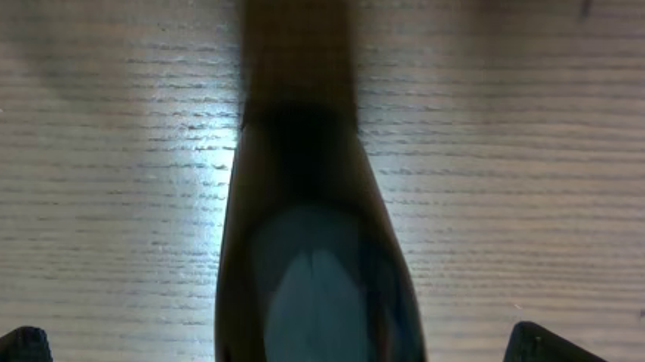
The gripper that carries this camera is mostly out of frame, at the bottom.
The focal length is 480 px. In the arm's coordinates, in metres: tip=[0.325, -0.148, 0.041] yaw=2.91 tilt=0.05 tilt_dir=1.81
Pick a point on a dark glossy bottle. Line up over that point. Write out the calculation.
Dark glossy bottle: at (317, 321)
Where the gripper would land: (262, 210)
Error right in the picture ≈ 0.007 m
Error up in the picture ≈ 0.026 m (as if seen from straight overhead; perspective puts the point's pixel below the landing spot)
Picture right, in the arm's axes = (cos(yaw), sin(yaw)) = (cos(2.91), sin(2.91)) = (-0.973, 0.230)
Picture up, in the arm's axes = (-sin(yaw), cos(yaw)) = (-0.230, -0.973)
Move = error right × picture right + error up × picture up = 0.007 × (-0.973, 0.230) + 0.026 × (-0.230, -0.973) = (-0.013, -0.024) m
Target = tip + move = (0.325, -0.148) + (-0.013, -0.024) = (0.312, -0.172) m
Distance to move = √((-0.013)² + (-0.024)²) = 0.027 m
Lined up before the move (within 0.02 m)? 0.027 ≥ 0.02, so no
